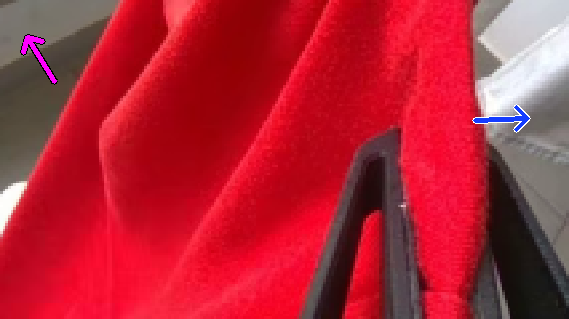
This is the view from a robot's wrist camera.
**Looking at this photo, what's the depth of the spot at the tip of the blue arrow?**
81.4 centimeters.

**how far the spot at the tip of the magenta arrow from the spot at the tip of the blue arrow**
67.8 centimeters.

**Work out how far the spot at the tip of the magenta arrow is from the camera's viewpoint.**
101.8 centimeters.

